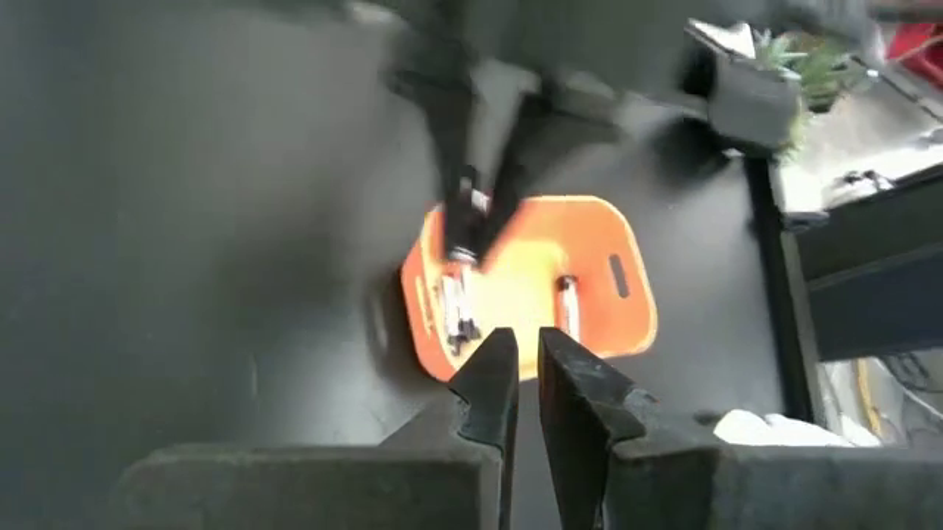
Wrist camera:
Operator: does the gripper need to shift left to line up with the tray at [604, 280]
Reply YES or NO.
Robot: NO
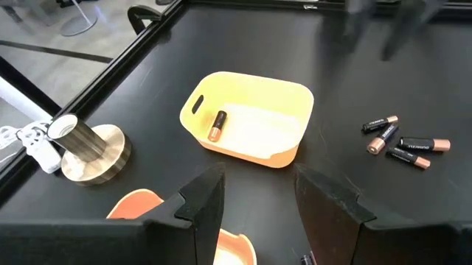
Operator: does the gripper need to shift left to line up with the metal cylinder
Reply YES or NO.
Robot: YES
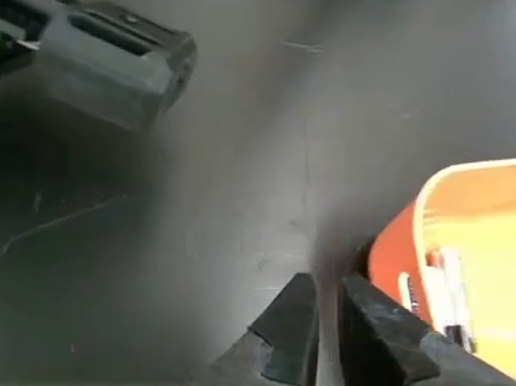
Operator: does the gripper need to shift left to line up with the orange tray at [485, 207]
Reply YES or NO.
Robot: NO
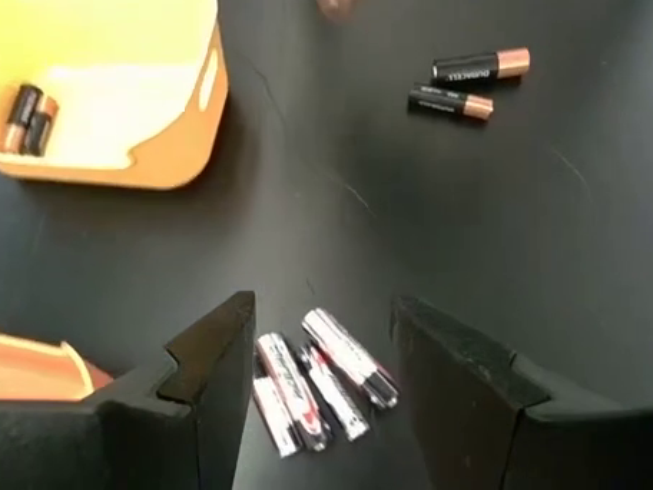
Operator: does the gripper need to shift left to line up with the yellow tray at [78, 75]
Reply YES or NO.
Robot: YES
